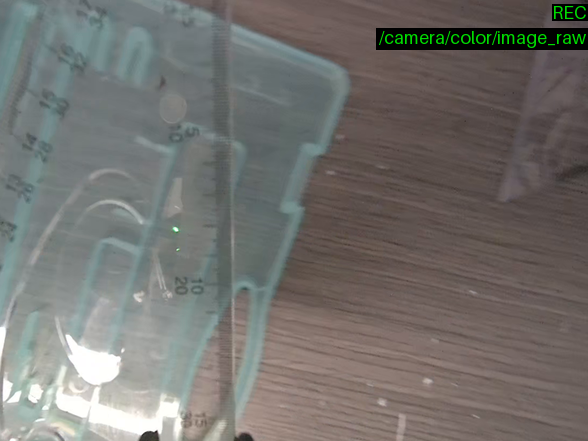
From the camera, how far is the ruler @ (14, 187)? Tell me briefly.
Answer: Maybe 131mm.
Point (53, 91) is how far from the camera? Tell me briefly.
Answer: Its depth is about 134mm.
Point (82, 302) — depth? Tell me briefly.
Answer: Maybe 139mm.
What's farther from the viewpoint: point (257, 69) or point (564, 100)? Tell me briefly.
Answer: I'd go with point (564, 100).
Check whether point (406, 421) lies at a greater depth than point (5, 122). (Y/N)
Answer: Y.
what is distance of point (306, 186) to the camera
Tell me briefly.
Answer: It's 161mm away.
